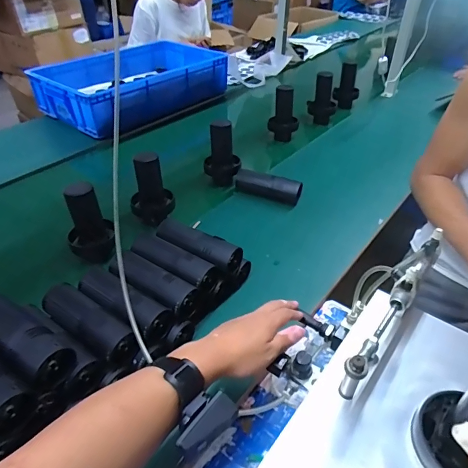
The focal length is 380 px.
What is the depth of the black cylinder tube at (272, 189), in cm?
95.5
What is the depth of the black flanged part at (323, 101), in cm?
131.8
